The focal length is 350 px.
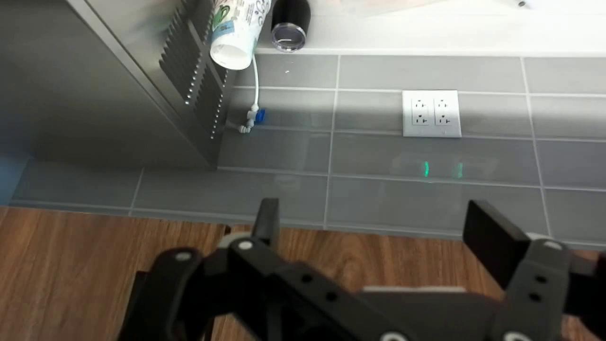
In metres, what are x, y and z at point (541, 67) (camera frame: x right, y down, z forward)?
(0.519, -0.231, 0.766)

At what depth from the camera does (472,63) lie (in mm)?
782

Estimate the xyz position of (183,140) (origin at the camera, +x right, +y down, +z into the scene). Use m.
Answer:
(-0.195, -0.050, 0.556)

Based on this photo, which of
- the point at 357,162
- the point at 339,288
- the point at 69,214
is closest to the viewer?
the point at 339,288

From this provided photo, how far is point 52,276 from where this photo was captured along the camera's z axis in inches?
13.47

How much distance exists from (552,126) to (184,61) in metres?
0.712

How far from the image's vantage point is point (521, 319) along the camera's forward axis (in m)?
0.074

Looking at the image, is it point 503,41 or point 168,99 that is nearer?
point 168,99

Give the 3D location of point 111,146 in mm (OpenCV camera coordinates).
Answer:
(-340, -45, 608)

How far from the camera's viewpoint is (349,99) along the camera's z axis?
2.525 feet

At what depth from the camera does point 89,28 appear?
324mm

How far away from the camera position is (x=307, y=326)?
83 mm

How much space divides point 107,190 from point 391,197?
59.2 centimetres

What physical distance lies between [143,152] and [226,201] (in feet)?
0.592

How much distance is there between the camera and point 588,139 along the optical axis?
692 millimetres

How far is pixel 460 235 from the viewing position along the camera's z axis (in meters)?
0.642

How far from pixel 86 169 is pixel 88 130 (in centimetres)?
25.9

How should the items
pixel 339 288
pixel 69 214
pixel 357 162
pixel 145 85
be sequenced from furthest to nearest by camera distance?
pixel 357 162 → pixel 145 85 → pixel 69 214 → pixel 339 288

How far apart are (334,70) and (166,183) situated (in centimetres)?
44.6

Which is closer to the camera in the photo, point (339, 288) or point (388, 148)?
point (339, 288)

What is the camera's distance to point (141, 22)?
15.25 inches

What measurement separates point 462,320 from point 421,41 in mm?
814
